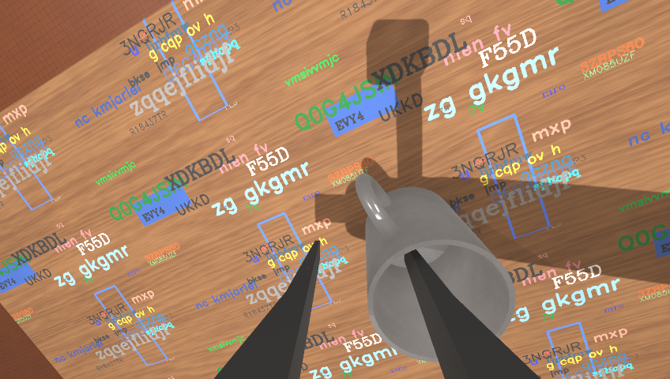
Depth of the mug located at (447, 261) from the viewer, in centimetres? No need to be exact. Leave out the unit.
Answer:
24
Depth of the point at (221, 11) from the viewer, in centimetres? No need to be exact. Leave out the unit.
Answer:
22
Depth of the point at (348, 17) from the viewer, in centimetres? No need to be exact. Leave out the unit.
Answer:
22
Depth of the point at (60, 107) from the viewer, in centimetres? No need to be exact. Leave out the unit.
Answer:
26
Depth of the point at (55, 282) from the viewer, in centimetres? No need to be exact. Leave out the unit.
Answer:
31
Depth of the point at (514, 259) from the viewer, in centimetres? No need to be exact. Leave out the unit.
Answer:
26
